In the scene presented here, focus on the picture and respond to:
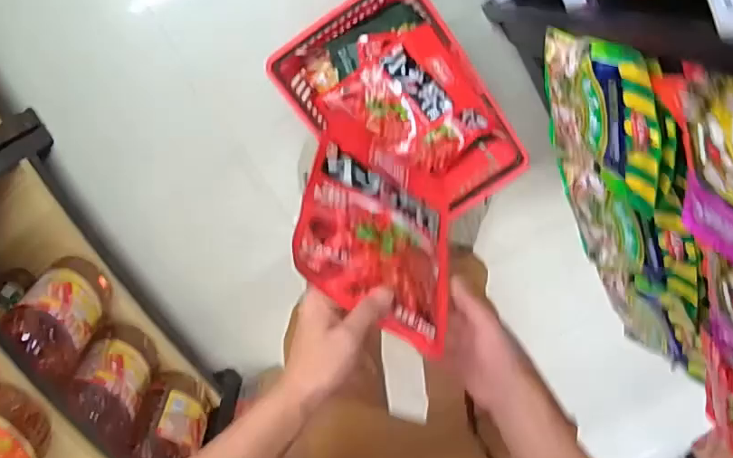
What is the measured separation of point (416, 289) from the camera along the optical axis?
0.517m

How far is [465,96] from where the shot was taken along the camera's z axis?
0.988 m

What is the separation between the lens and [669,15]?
50.2 centimetres

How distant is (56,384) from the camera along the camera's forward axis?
0.821m

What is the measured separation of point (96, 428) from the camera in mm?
863

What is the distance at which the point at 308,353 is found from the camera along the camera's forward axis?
1.507ft
